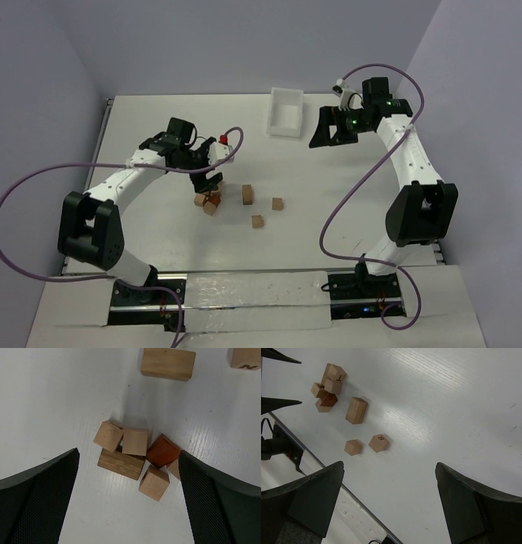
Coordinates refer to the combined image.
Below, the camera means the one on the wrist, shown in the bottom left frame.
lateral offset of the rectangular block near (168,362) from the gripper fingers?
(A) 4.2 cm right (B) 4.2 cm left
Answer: A
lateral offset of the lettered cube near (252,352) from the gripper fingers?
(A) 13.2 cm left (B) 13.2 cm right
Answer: B
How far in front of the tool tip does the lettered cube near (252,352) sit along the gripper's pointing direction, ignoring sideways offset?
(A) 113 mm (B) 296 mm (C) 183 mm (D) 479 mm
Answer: A
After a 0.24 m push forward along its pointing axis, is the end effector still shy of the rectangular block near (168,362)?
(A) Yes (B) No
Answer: B
